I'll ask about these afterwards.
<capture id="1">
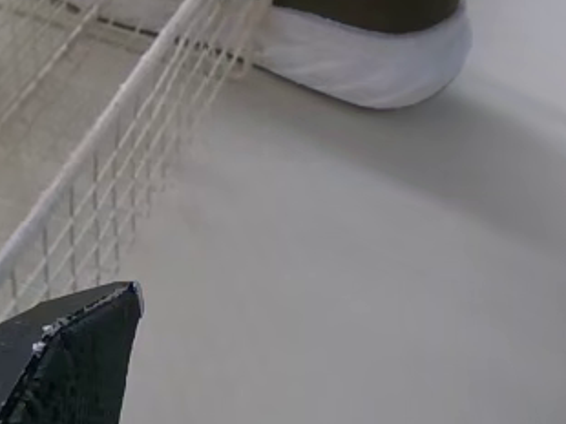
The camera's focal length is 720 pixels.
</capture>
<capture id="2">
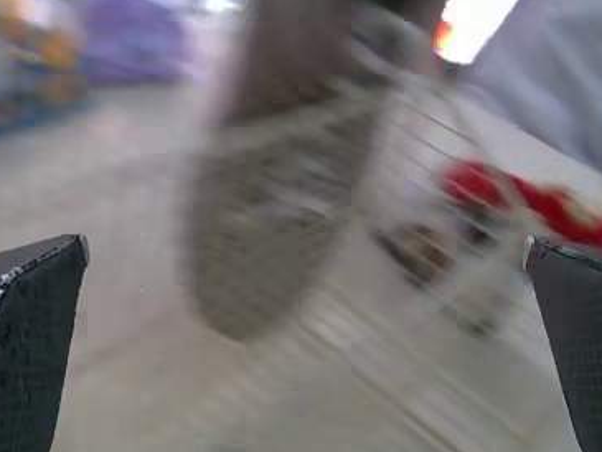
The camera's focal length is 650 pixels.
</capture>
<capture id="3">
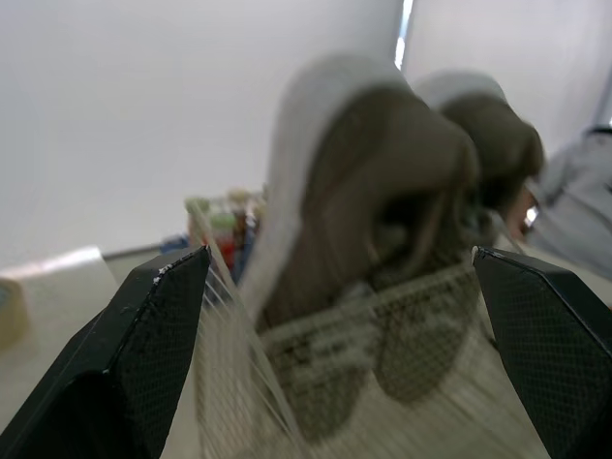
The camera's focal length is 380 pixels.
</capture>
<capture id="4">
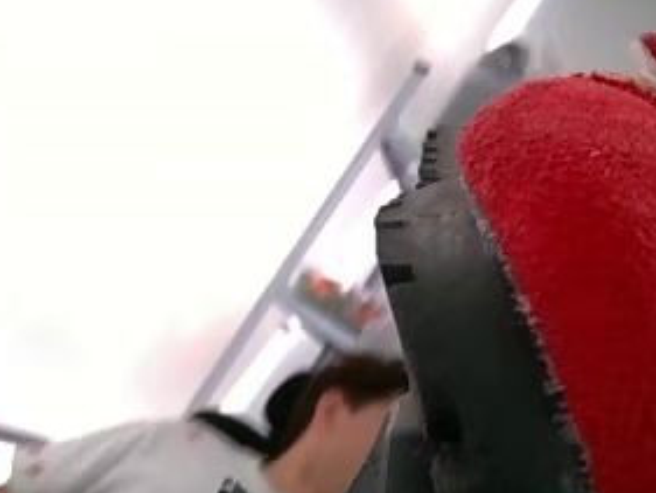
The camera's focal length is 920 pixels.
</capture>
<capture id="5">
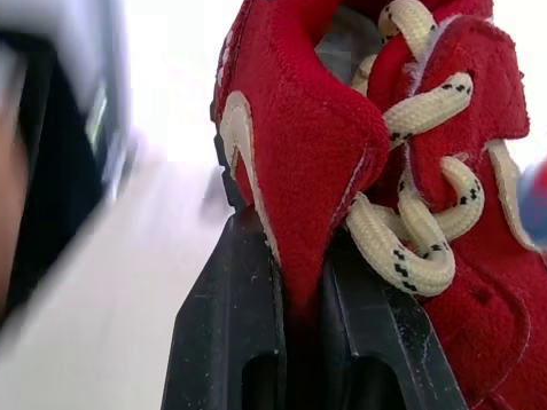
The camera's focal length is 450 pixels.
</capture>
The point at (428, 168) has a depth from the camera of 7.7 centimetres.
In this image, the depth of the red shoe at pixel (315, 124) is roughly 6.5 centimetres.
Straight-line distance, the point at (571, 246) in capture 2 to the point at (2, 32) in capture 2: 48.0 centimetres.
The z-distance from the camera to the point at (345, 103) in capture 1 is 35.8 centimetres.
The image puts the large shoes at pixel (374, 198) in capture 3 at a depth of 18.3 centimetres.
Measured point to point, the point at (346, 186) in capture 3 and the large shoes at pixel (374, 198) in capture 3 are 1.6 centimetres apart.
